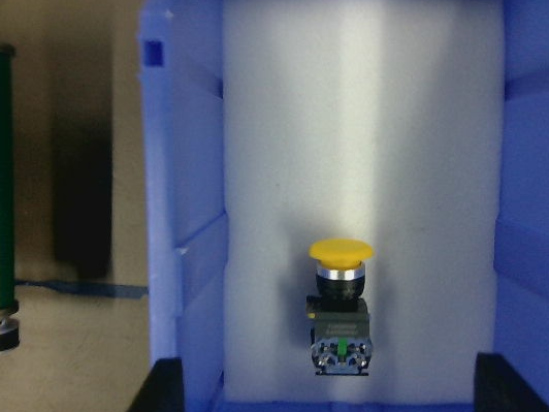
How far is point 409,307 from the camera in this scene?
0.30 metres

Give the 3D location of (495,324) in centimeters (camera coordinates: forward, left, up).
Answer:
(30.0, -14.0, -7.5)

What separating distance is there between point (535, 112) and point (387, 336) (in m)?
0.16

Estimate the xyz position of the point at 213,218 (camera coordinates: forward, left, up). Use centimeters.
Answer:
(27.5, 3.5, -0.7)

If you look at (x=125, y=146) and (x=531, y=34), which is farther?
(x=125, y=146)

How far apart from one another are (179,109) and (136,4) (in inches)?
6.36

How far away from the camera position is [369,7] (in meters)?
0.29

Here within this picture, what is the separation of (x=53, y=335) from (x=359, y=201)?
24.5cm

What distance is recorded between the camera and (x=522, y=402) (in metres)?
0.12

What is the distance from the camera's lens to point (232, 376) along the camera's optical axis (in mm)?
318

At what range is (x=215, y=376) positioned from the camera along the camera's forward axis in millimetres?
291

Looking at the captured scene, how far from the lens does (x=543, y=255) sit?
241mm

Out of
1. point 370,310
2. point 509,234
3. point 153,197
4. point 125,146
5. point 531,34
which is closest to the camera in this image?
point 153,197

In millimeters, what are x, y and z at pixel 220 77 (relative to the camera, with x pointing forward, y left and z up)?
(289, 33, 77)

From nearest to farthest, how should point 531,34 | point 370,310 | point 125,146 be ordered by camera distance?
point 531,34
point 370,310
point 125,146

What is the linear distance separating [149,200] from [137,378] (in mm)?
211

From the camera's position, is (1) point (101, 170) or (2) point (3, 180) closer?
(2) point (3, 180)

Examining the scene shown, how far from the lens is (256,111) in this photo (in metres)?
0.30

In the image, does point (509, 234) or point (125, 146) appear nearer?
point (509, 234)

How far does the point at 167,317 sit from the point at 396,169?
166 millimetres

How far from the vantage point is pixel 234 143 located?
0.30 metres

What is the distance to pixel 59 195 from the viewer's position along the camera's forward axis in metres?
0.35

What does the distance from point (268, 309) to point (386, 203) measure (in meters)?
0.10
